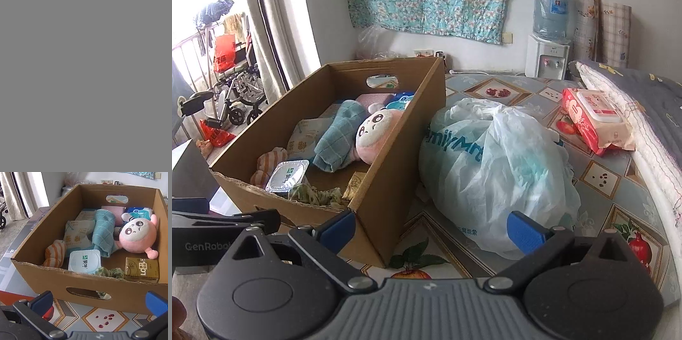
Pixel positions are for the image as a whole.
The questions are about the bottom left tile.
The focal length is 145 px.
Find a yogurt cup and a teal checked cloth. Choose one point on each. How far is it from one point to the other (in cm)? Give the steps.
Yogurt cup: at (84, 260), depth: about 28.1 cm
Teal checked cloth: at (103, 230), depth: about 35.6 cm
Offset in the image plane: about 8.3 cm
Depth offset = 35.6 - 28.1 = 7.5 cm
Total distance = sqrt(offset in the image plane^2 + depth offset^2) = sqrt(8.3^2 + 7.5^2) = 11.2 cm
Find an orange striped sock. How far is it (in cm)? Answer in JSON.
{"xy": [54, 252], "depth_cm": 30.8}
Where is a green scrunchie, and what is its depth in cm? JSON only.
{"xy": [110, 272], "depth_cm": 29.1}
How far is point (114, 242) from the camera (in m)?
0.369
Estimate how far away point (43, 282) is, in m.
0.257
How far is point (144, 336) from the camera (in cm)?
5.7
